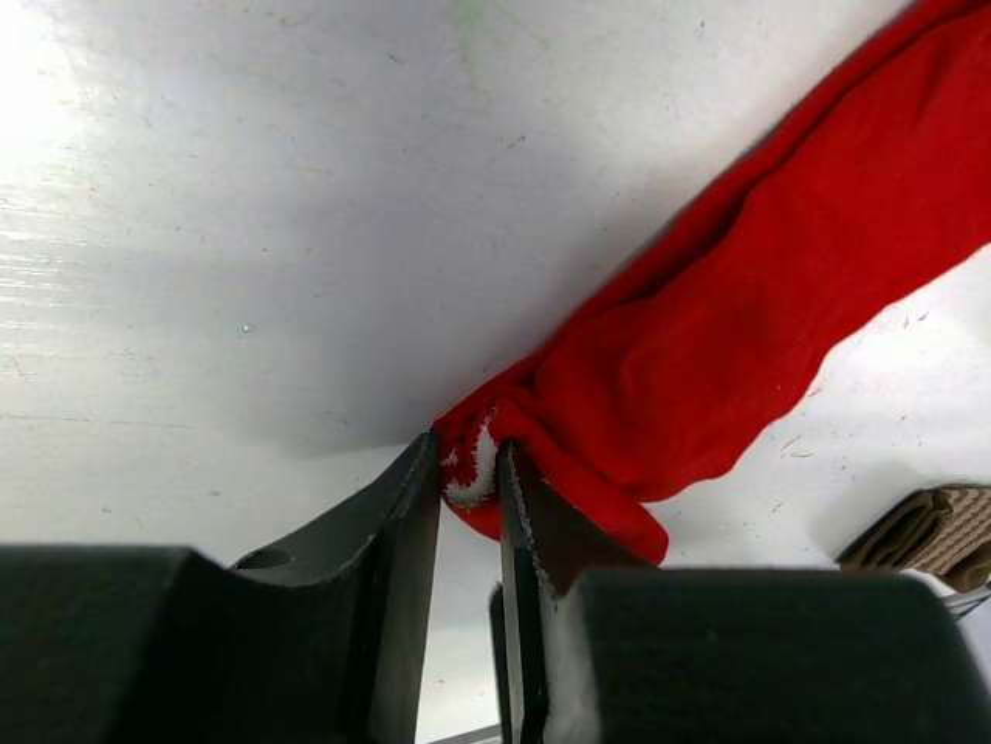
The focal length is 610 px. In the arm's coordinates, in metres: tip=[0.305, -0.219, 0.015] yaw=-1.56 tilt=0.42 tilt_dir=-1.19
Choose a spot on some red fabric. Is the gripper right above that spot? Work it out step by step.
Red fabric: pixel (861, 200)
Going straight down, the gripper lands at: (469, 448)
Offset right in the image ~ 0.103 m
Offset up in the image ~ 0.047 m
Image right, in the arm's axes = (cos(yaw), sin(yaw)) = (cos(-1.56), sin(-1.56)) = (0.011, -1.000)
Image up, in the arm's axes = (-sin(yaw), cos(yaw)) = (1.000, 0.011)
Move = offset right * image right + offset up * image up = 0.103 * (0.011, -1.000) + 0.047 * (1.000, 0.011) = (0.048, -0.102) m
New position = tip + move = (0.305, -0.219) + (0.048, -0.102) = (0.353, -0.321) m
Length of the move = sqrt(0.048**2 + (-0.102)**2) = 0.113 m
Lined up (within 0.02 m)? 0.113 >= 0.02, so no
